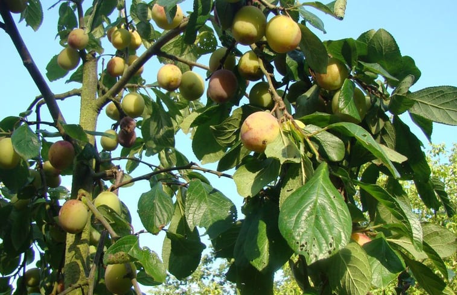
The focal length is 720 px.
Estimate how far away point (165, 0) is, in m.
0.69
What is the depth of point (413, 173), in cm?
73.2
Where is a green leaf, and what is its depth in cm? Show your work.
Pixel: (315, 218)
Edges: (313, 262), (323, 161)
Size in pixels = sqrt((323 - 313)^2 + (262 - 161)^2) = 101 px
Real size ≈ 8.0 cm
Distance = focal length * real size / size in pixels = 720 * 8.0 / 101 = 57.0 cm
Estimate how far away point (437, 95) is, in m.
0.69
